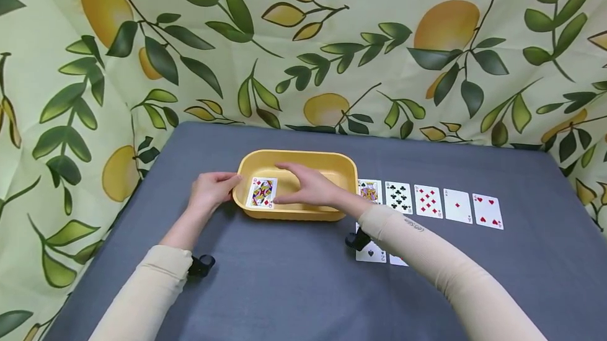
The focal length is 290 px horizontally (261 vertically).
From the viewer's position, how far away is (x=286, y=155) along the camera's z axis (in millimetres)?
686

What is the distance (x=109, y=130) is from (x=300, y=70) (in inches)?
14.48

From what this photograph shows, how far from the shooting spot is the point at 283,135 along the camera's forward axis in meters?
0.771

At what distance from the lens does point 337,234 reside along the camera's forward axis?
1.921 feet

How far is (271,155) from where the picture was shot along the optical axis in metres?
0.701

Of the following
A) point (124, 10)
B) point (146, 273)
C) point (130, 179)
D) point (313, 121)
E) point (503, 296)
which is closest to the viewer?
point (503, 296)

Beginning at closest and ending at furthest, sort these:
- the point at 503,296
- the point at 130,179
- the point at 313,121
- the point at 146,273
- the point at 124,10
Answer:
the point at 503,296 < the point at 146,273 < the point at 124,10 < the point at 130,179 < the point at 313,121

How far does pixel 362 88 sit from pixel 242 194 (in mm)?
364

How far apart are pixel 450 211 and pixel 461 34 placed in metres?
0.391

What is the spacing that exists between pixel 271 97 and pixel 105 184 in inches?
14.61

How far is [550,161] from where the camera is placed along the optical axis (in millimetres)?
697

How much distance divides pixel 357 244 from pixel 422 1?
1.509 feet

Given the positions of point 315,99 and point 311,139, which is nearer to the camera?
point 315,99

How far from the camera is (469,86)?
0.584 metres

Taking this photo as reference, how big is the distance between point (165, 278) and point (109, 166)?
10.09 inches

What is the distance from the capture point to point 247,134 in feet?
2.501

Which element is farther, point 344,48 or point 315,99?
point 315,99

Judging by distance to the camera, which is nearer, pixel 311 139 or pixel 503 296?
pixel 503 296

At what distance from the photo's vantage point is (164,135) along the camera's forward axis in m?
0.709

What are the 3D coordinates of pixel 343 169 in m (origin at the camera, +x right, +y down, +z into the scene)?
(0.088, -0.002, 0.629)

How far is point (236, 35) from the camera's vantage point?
1.825ft

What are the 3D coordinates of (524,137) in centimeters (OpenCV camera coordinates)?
(54.3, -8.9, 66.3)

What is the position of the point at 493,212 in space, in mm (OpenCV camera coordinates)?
(415, 102, 607)
